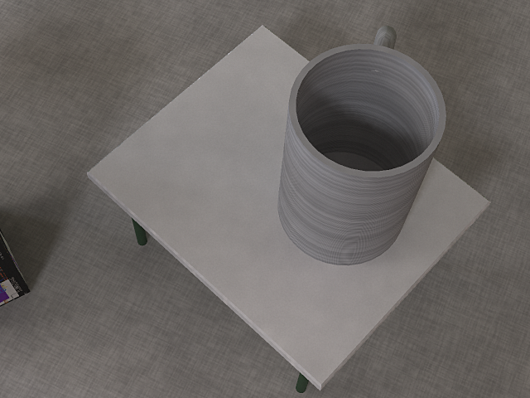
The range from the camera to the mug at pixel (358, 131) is 17 in.
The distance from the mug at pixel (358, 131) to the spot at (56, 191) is 9 in.
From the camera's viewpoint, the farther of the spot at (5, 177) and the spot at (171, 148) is the spot at (5, 177).
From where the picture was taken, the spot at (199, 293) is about 21 in away.
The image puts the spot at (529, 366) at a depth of 20 in.
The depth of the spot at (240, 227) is 18 in.
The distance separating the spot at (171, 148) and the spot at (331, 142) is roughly 3 in.
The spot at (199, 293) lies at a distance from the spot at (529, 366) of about 8 in.
